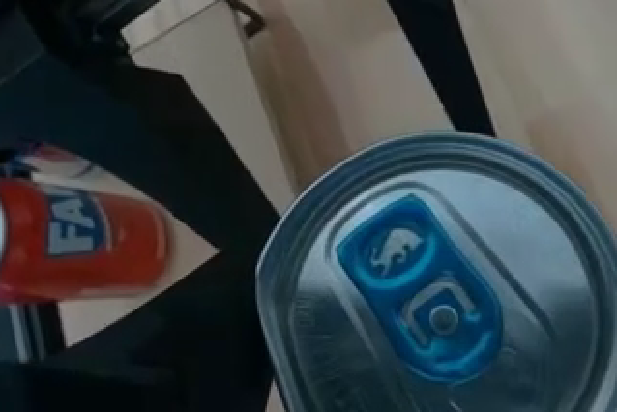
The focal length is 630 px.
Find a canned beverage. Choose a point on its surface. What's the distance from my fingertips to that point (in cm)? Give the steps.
Where the fingertips would meet: pixel (447, 263), depth ≈ 11.0 cm
Canned beverage: pixel (33, 242), depth ≈ 32.5 cm
Ahead = object depth - fingertip depth = 32.5 - 11.0 = 21.5 cm
Right of the fingertips ≈ -19.6 cm
Down from the fingertips ≈ 2.8 cm
Straight-line distance = sqrt(ahead^2 + right^2 + down^2) = sqrt(21.5^2 + (-19.6)^2 + 2.8^2) = 29.2 cm
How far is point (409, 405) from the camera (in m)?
0.083
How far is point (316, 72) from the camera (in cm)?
46.3
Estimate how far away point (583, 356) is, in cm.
8.2
